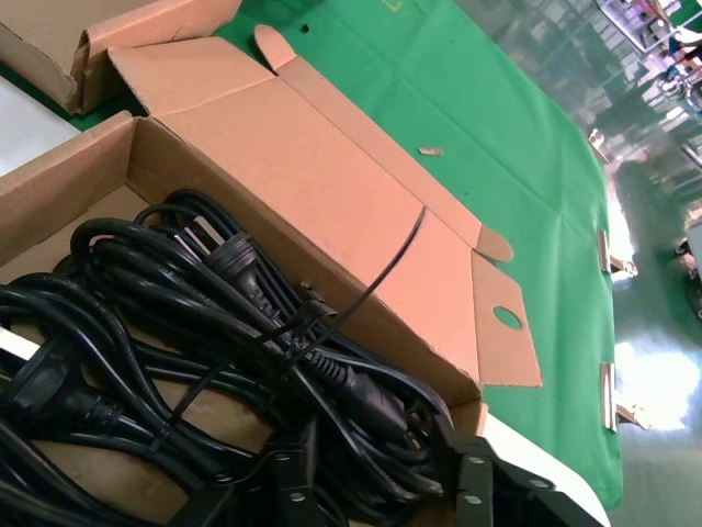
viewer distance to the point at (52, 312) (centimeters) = 17.2
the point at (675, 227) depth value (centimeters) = 351.2
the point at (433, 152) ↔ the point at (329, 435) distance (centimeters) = 32.8
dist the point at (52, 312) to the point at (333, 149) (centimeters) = 21.9
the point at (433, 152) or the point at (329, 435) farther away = point at (433, 152)
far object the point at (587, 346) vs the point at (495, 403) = point at (587, 346)
